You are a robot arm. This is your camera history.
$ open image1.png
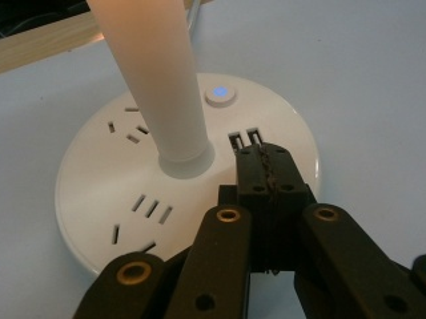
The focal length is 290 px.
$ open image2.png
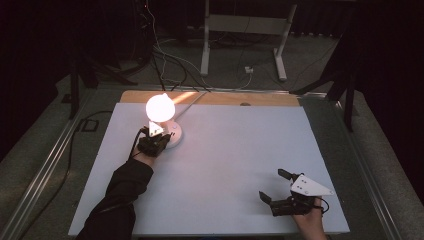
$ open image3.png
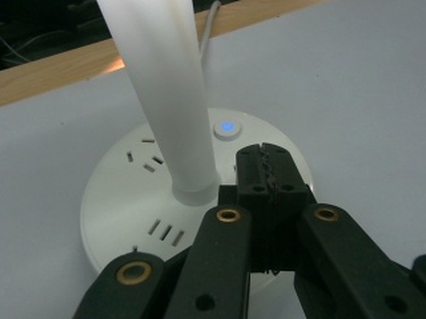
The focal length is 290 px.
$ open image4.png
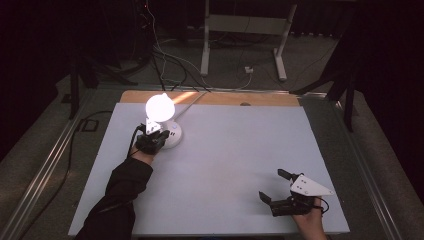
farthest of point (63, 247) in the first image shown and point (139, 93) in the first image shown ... point (63, 247) in the first image shown
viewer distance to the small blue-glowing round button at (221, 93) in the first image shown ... 14.5 cm
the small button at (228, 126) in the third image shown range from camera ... 16.4 cm
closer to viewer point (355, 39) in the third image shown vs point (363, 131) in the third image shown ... point (363, 131) in the third image shown
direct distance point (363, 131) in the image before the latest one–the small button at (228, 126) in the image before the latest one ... 10.1 cm
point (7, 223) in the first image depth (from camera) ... 15.2 cm
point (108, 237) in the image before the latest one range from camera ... 13.3 cm
